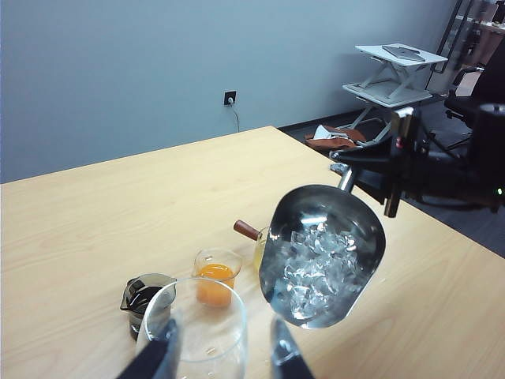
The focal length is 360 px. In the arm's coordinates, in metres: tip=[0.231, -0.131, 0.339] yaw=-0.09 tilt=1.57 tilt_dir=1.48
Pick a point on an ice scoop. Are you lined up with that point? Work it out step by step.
Ice scoop: pixel (323, 252)
Where the gripper would land if it went straight down: below the image
Offset right in the image ≈ 0.086 m
Offset up in the image ≈ 0.234 m
Image right, in the arm's axes = (cos(yaw), sin(yaw)) = (cos(-0.09), sin(-0.09)) = (0.996, -0.090)
Image up, in the arm's axes = (-sin(yaw), cos(yaw)) = (0.090, 0.996)
Move = offset right · image right + offset up · image up = 0.086 · (0.996, -0.090) + 0.234 · (0.090, 0.996) = (0.107, 0.225) m
New position = tip + move = (0.231, -0.131) + (0.107, 0.225) = (0.338, 0.094) m
Length of the move = √(0.107² + 0.225²) = 0.249 m
Lined up (within 0.02 m)? 0.249 ≥ 0.02, so no
